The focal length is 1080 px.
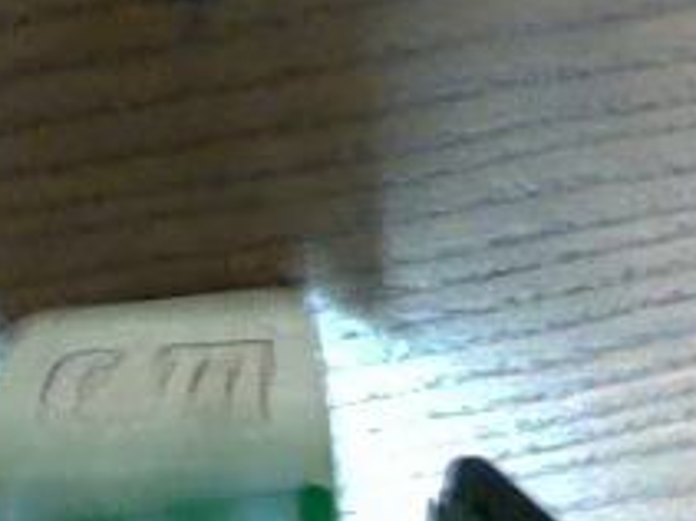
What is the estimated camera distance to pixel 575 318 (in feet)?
0.39

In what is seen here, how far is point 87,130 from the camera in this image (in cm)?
10.0

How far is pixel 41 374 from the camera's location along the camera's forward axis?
0.09m

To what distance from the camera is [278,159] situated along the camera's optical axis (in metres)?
0.11

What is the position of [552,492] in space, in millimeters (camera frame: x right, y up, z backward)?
(22, -26, -129)

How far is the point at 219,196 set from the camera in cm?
10.6

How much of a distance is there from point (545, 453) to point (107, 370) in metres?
0.06

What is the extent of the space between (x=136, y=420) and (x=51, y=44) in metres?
0.04

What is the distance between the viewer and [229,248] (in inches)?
4.27

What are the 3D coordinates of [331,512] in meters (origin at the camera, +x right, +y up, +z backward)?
(-0.002, -0.019, -0.084)

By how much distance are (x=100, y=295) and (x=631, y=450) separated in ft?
0.20

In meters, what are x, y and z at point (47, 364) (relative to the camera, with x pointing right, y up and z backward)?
(-0.027, -0.009, -0.094)

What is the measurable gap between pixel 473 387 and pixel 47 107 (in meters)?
0.06

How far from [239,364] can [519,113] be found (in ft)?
0.13

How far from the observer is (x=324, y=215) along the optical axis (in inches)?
4.30

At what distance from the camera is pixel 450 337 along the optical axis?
0.12m

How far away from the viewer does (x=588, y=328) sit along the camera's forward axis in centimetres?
12.1

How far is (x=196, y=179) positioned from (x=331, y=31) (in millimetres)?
20
